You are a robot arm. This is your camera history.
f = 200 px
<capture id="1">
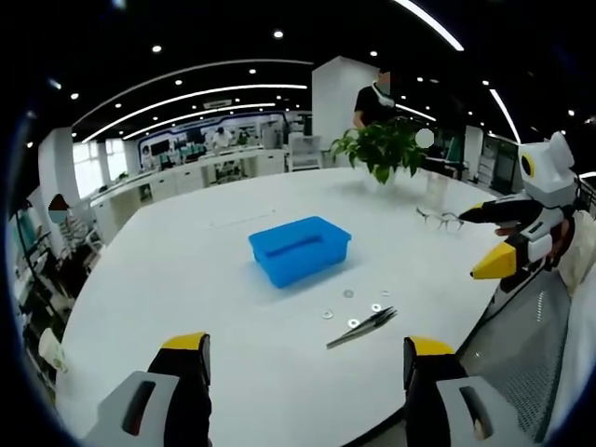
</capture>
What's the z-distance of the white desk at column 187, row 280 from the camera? 0.33 meters
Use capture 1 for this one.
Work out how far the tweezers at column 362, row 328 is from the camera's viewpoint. 0.25 meters
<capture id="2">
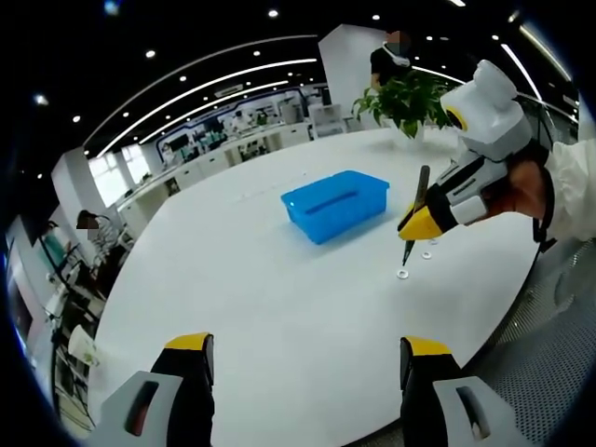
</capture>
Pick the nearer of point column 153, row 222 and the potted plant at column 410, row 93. the potted plant at column 410, row 93
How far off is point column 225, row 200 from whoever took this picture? 0.57 meters
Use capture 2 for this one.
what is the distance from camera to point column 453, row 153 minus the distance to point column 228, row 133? -3.91 meters
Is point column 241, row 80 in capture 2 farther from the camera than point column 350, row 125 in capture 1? yes
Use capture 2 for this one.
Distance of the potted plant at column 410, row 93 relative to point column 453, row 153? 0.30 meters
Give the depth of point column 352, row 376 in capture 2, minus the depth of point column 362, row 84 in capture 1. -2.29 meters
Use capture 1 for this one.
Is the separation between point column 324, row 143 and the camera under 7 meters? yes
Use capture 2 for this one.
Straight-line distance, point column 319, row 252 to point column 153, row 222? 0.75 meters
